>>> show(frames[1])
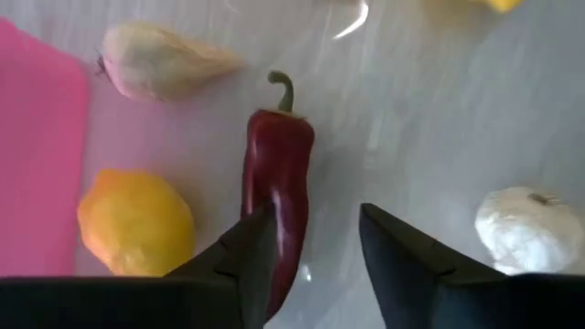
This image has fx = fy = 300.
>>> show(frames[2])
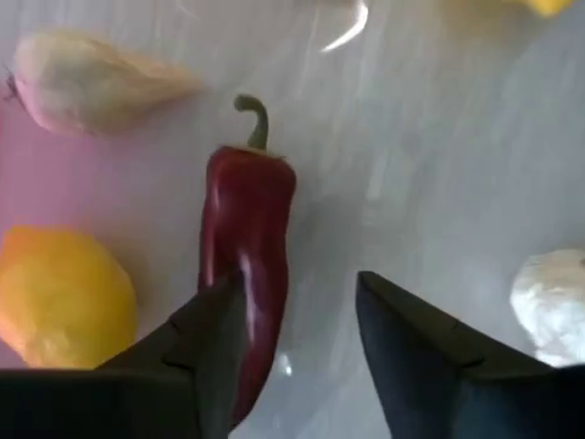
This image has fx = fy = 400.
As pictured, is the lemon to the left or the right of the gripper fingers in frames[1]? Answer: left
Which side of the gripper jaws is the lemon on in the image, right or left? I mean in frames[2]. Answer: left
